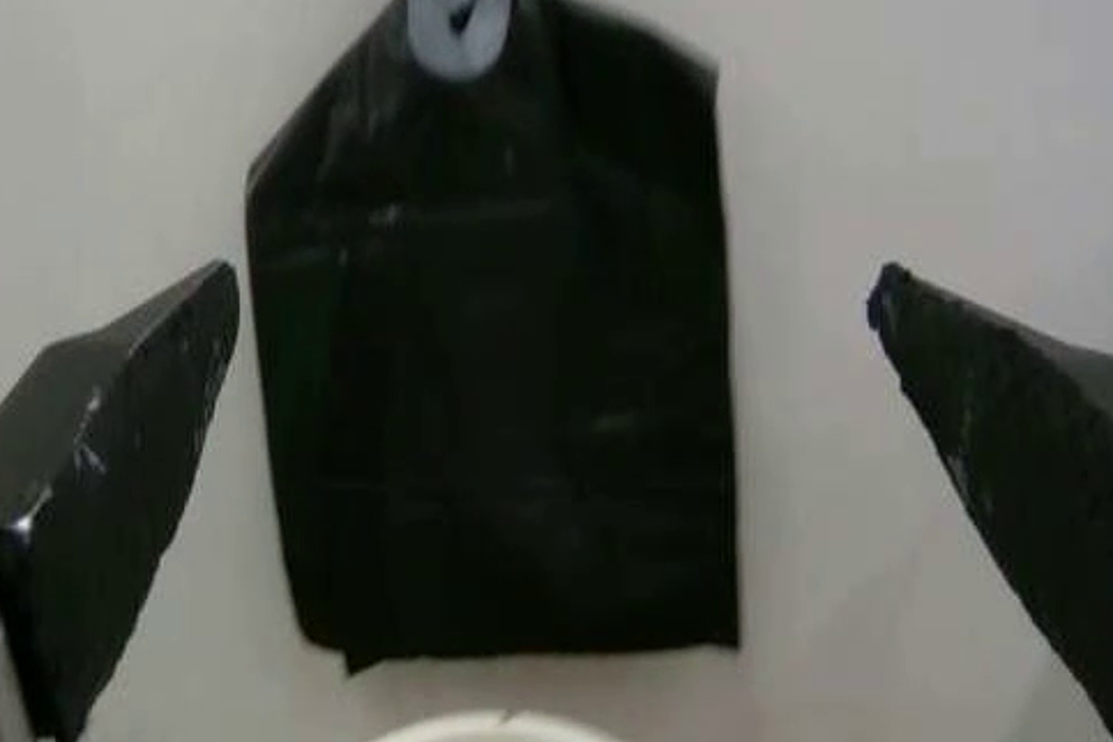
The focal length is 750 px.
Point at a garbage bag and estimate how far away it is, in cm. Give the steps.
Location: (487, 215)
Edge pixels: (249, 265), (725, 233)
Size in pixels = √((725 − 249)² + (265 − 233)²) = 477 px
Physical size ≈ 30.4 cm
Distance = focal length × physical size ÷ size in pixels = 750 × 30.4 ÷ 477 = 47.8 cm
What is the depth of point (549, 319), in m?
0.481
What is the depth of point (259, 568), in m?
0.601
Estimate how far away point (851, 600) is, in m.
0.544
